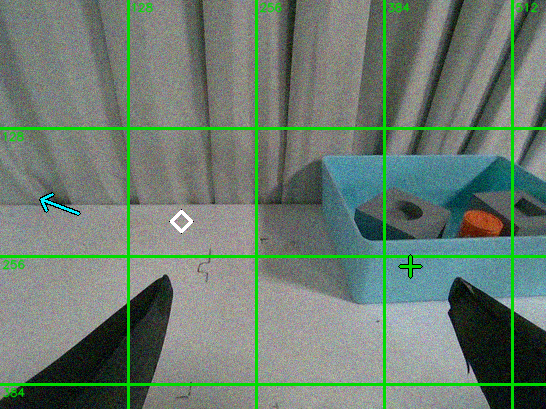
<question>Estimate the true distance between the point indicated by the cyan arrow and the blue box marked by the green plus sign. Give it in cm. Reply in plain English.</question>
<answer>The vector from the point indicated by the cyan arrow to the blue box marked by the green plus sign has a length of 61.2 centimeters.</answer>
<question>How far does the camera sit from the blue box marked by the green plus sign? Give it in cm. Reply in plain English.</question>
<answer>From where the picture was taken, the blue box marked by the green plus sign is about 38.2 centimeters away.</answer>
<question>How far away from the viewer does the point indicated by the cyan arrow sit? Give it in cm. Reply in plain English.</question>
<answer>The point indicated by the cyan arrow is at a depth of 60.0 centimeters.</answer>
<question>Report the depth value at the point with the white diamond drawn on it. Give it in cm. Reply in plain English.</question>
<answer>The point with the white diamond drawn on it has a depth from the camera of 57.3 centimeters.</answer>
